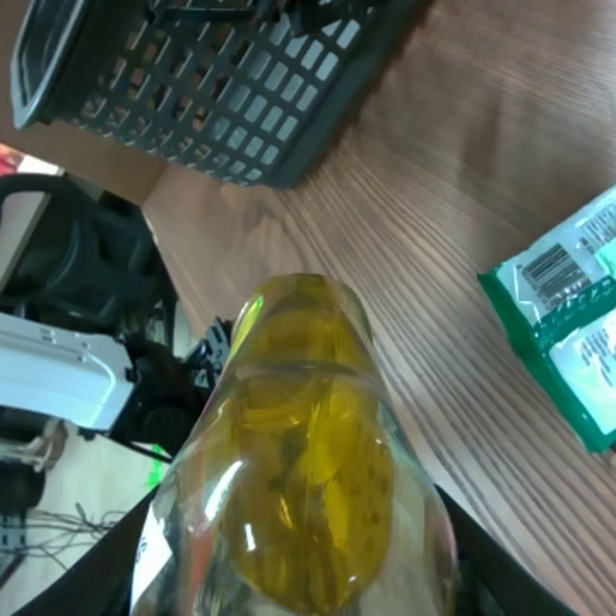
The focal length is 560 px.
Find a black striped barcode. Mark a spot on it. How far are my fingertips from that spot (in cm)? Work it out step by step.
Where the fingertips would meet: pixel (299, 510), depth ≈ 9.5 cm
Black striped barcode: pixel (555, 276), depth ≈ 35.9 cm
Forward = object depth - fingertip depth = 35.9 - 9.5 = 26.4 cm
Right of the fingertips ≈ 16.5 cm
Down from the fingertips ≈ -5.4 cm
Total distance = √(forward² + right² + down²) = √(26.4² + 16.5² + (-5.4)²) = 31.6 cm
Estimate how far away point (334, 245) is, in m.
0.550
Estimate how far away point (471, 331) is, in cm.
41.1
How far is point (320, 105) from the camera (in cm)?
57.2
